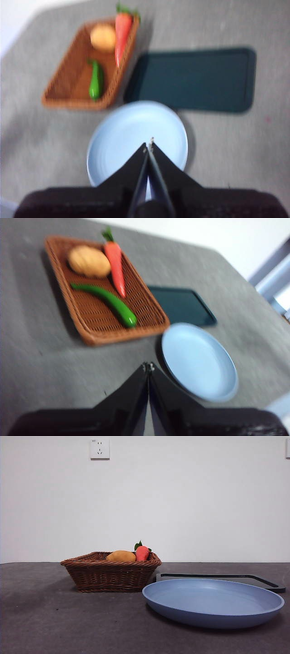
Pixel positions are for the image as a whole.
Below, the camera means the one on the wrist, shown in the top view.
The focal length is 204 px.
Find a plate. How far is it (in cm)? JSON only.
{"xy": [136, 131], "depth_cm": 42.2}
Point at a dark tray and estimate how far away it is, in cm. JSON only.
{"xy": [194, 79], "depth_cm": 43.2}
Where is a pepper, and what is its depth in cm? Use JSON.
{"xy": [95, 81], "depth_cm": 47.6}
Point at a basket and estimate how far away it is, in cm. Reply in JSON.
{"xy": [68, 97], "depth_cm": 53.1}
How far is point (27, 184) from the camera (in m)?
0.448
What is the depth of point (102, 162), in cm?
41.3
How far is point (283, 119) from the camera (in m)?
0.338
